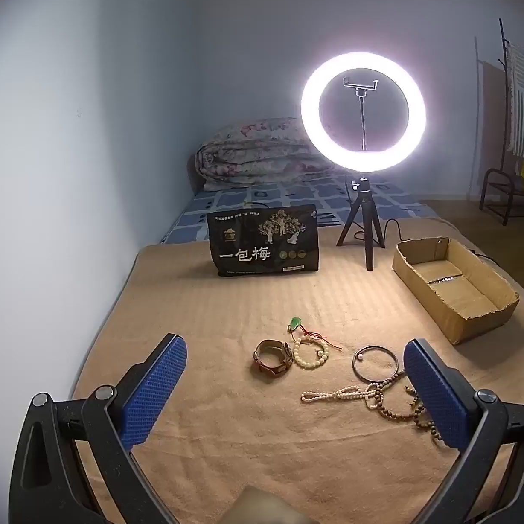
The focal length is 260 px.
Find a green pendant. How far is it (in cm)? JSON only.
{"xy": [295, 321], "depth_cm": 44.7}
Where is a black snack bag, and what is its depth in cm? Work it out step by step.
Location: (264, 240)
Opposite edges: (210, 245), (317, 237)
Apparent size = sqrt((317 - 210)**2 + (245 - 237)**2) = 107 px
True size ~ 23.2 cm
Distance from the camera = focal length * true size / apparent size = 260 * 23.2 / 107 = 56.4 cm
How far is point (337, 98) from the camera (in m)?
0.46
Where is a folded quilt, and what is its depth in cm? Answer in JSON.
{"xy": [257, 154], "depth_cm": 118.7}
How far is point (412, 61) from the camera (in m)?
1.33
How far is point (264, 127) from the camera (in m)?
1.13
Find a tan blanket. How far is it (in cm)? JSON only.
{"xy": [228, 442], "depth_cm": 26.5}
